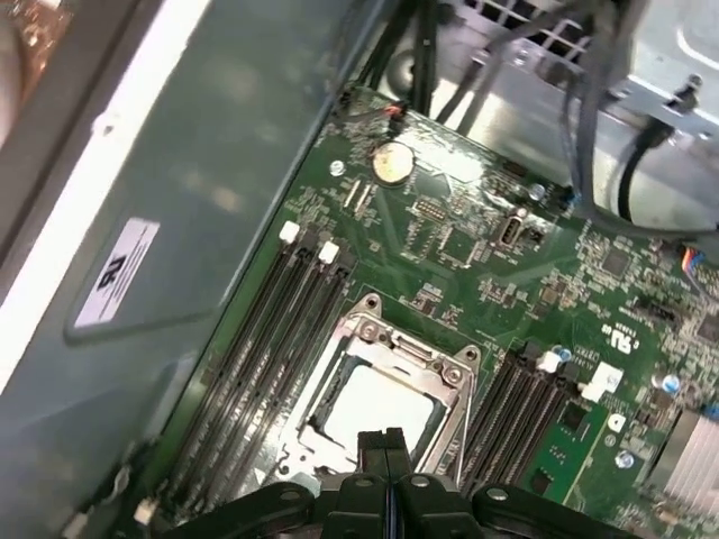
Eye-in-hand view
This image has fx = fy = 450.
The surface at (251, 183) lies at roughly 0.17 meters from the camera.
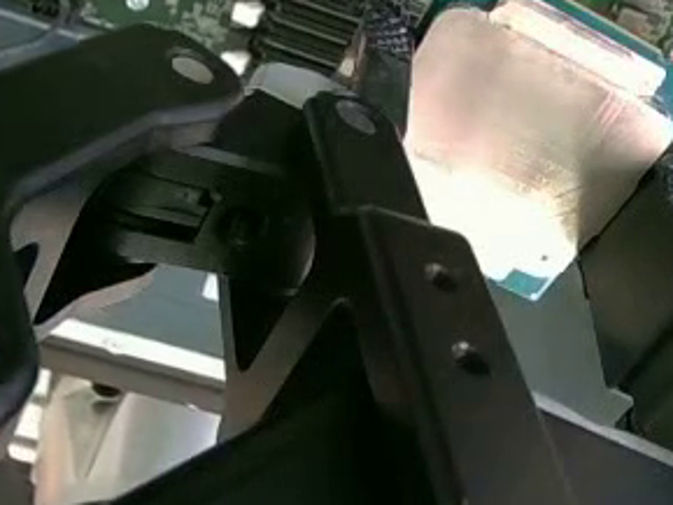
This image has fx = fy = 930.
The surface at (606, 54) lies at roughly 0.13 meters from the camera.
